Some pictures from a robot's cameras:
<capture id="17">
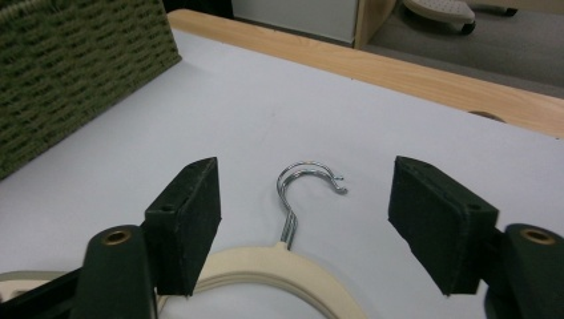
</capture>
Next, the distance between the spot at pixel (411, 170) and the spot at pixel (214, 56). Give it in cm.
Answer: 36.0 centimeters
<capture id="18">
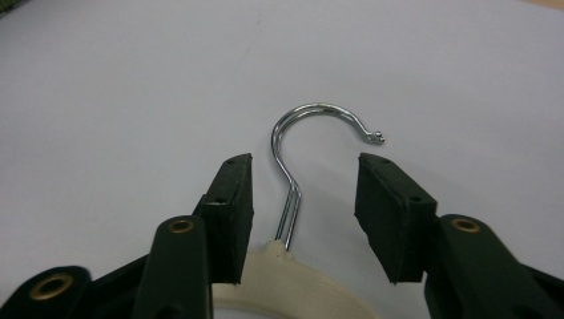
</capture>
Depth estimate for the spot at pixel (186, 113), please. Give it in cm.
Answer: 16.0 centimeters
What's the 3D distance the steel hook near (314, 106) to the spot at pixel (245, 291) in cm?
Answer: 9.7 centimeters
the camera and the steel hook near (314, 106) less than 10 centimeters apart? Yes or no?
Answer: no
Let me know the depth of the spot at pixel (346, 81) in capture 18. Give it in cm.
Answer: 16.6 centimeters
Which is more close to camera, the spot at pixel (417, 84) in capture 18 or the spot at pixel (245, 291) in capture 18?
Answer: the spot at pixel (245, 291) in capture 18
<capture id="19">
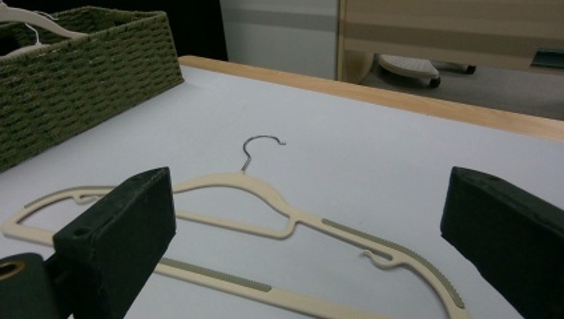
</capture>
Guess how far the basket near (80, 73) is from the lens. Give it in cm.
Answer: 39.9 centimeters
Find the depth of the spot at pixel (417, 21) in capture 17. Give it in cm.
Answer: 161.9 centimeters
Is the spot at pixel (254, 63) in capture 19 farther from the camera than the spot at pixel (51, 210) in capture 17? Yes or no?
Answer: yes
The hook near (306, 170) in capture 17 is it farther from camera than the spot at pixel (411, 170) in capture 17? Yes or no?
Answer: yes
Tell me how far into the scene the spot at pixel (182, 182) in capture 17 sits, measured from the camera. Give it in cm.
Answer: 8.2 centimeters
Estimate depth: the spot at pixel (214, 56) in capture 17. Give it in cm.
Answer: 39.3 centimeters
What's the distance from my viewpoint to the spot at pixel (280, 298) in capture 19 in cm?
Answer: 21.0 centimeters
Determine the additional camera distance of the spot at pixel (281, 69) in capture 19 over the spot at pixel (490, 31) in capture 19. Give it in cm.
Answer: 57.1 centimeters
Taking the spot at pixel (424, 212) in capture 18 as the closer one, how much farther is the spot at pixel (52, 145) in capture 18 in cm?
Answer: 8.6 centimeters
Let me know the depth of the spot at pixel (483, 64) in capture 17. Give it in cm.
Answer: 132.5 centimeters
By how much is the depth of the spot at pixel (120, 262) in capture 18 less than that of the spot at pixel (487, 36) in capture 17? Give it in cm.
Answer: 135.1 centimeters
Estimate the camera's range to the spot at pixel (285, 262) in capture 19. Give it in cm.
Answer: 23.5 centimeters
